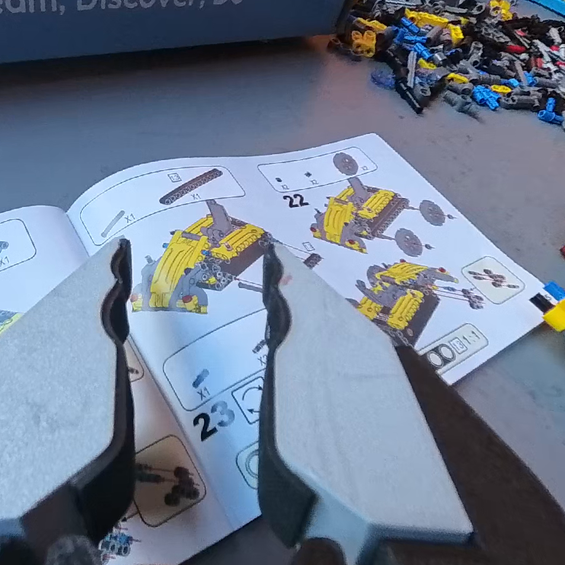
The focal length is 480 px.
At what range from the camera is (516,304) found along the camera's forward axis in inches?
9.02

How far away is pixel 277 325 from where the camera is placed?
10.4 cm

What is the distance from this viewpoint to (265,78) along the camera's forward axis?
0.910 ft

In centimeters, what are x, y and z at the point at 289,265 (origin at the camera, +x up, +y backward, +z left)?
(0.4, -12.0, 0.0)

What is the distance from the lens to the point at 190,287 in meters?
0.164

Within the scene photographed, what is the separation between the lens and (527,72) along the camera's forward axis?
38.5 cm

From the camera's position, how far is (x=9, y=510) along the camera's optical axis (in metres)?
0.057

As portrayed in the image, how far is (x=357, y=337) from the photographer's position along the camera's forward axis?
99 millimetres

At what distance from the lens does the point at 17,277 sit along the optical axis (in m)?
0.147

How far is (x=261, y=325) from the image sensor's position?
0.166m

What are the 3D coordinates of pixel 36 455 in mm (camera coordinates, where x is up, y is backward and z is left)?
(-26, -65, 37)

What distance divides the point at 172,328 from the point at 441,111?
241 millimetres

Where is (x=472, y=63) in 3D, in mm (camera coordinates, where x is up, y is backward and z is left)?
(149, -360, -123)
